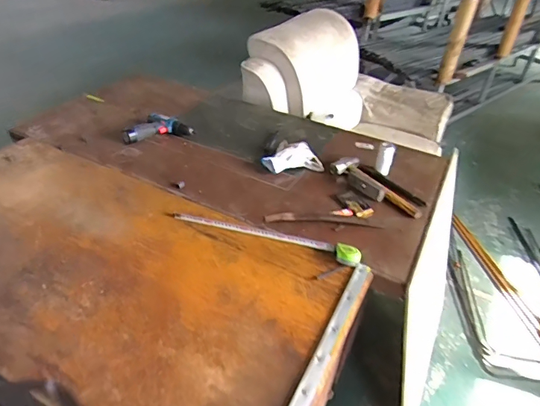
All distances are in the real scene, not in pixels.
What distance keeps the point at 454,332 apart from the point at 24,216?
1676 millimetres

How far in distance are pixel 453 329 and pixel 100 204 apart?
1517 mm

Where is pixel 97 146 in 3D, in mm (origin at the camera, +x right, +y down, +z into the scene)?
(-571, -186, 1381)

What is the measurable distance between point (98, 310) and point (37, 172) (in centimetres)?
59.5

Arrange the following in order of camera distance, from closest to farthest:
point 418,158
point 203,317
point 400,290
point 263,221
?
point 203,317, point 400,290, point 263,221, point 418,158

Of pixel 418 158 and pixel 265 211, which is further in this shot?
pixel 418 158

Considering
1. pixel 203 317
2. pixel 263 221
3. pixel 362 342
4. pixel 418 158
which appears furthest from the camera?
pixel 362 342

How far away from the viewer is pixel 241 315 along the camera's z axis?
87.7 centimetres

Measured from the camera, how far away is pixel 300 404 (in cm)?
73.7

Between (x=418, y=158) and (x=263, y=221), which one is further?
(x=418, y=158)

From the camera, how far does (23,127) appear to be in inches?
56.99

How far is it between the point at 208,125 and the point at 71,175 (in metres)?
0.50

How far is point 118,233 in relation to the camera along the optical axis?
106.3 centimetres

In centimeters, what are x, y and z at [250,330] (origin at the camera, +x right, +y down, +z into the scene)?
(-3.9, 26.0, 84.8)

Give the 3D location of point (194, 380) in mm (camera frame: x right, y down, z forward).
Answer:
(-139, 325, 765)

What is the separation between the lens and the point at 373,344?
161.3 centimetres

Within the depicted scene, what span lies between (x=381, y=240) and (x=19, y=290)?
86.2cm

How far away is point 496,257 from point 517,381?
729 millimetres

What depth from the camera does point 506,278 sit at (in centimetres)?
207.2

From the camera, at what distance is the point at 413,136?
2.41 metres

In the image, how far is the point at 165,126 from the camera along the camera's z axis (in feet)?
4.76

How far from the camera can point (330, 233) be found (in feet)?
3.58

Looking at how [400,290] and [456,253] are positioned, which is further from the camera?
[456,253]
